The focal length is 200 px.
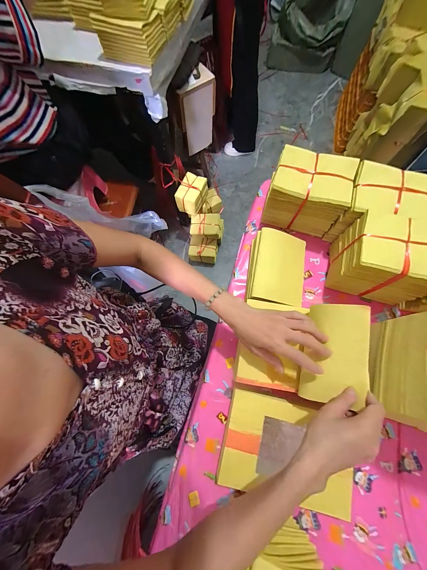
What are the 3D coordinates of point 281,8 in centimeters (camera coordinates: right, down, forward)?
(54.6, -220.0, 166.6)

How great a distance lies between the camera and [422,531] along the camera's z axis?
0.345 m

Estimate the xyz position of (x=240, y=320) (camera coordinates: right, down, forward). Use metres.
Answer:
(0.048, 0.060, 0.342)

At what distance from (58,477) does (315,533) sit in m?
0.454

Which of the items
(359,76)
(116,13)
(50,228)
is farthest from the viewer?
(359,76)

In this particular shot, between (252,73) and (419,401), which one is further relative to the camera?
(252,73)

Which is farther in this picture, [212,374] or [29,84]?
[29,84]

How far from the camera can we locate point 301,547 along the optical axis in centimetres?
29.7

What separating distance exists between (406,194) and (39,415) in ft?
2.109

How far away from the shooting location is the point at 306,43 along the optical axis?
1571 mm

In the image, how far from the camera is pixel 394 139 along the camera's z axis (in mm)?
957

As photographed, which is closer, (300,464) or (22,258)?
(22,258)

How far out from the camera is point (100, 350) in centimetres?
25.0

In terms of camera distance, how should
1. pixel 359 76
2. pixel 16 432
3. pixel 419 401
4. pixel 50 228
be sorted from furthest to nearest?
1. pixel 359 76
2. pixel 419 401
3. pixel 50 228
4. pixel 16 432

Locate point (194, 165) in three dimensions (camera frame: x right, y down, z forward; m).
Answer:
(-0.120, -0.775, 1.350)

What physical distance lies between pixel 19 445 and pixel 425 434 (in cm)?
64.6

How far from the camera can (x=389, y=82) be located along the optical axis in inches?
39.52

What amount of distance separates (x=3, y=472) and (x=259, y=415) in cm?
35.3

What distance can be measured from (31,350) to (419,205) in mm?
646

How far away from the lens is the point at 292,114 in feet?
5.507

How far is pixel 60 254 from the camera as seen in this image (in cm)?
25.0

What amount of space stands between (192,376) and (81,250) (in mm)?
494

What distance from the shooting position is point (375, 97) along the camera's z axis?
3.661 ft
